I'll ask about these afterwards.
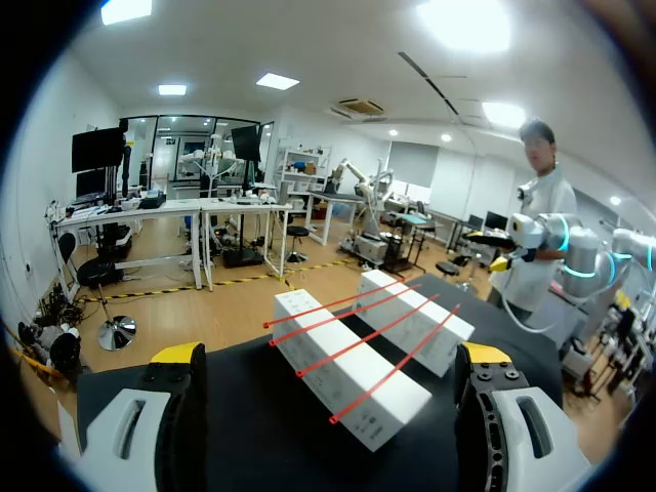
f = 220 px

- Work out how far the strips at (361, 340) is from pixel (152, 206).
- 1.74 meters.
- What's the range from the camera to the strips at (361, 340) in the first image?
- 0.29 meters.
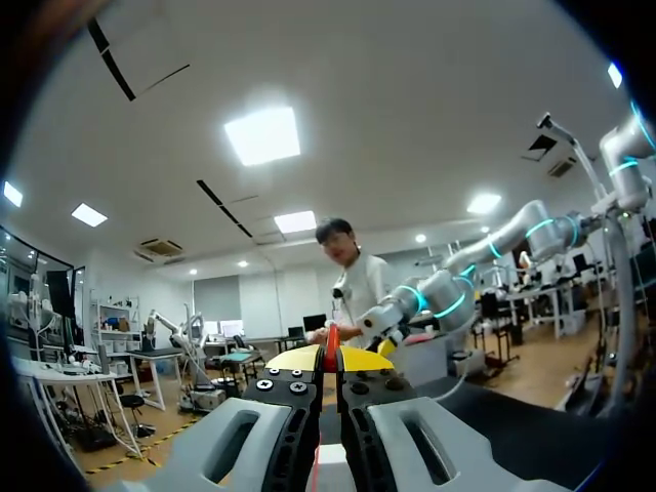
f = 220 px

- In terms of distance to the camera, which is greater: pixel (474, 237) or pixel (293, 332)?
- Pixel (474, 237).
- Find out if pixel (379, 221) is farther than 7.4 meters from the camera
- No.
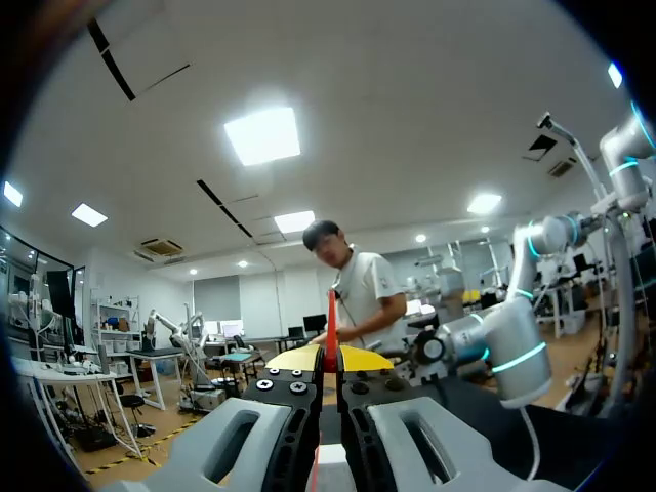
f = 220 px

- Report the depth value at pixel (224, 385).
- 1.94 meters.
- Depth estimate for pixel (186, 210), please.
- 2.40 meters.
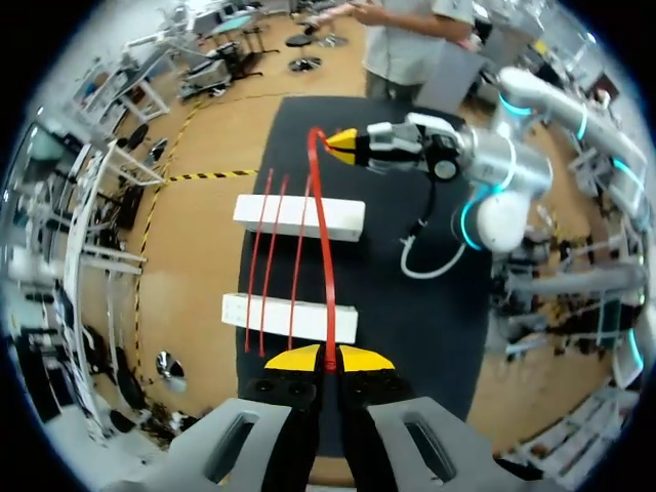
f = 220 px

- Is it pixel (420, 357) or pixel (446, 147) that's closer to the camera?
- Pixel (446, 147).
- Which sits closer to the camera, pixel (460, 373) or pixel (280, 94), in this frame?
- Pixel (460, 373).
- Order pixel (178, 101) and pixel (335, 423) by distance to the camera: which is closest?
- Pixel (335, 423).
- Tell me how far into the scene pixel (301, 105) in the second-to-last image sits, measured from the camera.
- 1.44 meters.
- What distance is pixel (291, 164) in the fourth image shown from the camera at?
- 0.58 meters.
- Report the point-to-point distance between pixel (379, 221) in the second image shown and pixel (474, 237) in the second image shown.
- 3.32 meters.
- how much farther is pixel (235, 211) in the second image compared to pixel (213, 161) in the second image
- 0.97 meters.
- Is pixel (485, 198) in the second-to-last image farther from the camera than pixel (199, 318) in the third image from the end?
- Yes.
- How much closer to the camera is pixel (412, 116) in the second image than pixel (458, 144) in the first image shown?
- 2.21 meters.
